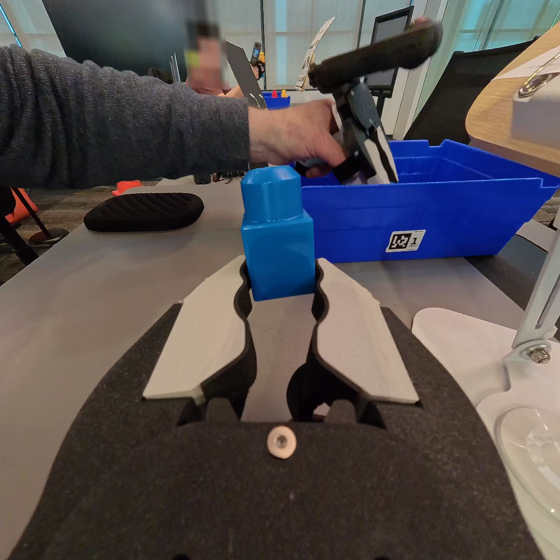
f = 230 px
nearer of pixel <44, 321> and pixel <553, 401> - Pixel <553, 401>.
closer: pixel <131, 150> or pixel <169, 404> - Pixel <169, 404>.
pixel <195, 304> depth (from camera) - 0.091 meters.
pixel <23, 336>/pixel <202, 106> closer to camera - Pixel <23, 336>.
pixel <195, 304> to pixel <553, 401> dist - 0.248 meters.
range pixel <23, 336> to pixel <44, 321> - 0.019 meters.
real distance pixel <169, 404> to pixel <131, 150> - 0.309 meters.
